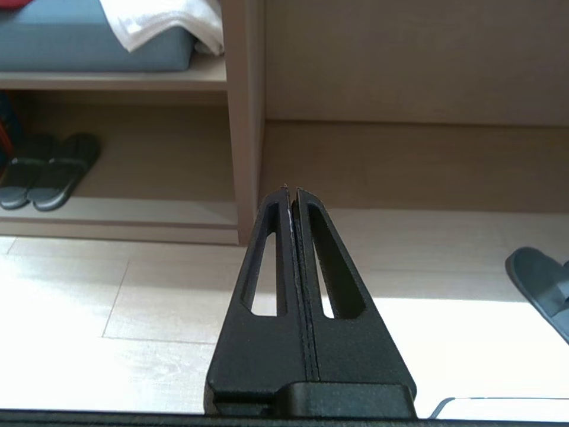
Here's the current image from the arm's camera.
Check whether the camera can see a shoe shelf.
Yes.
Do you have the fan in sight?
No.
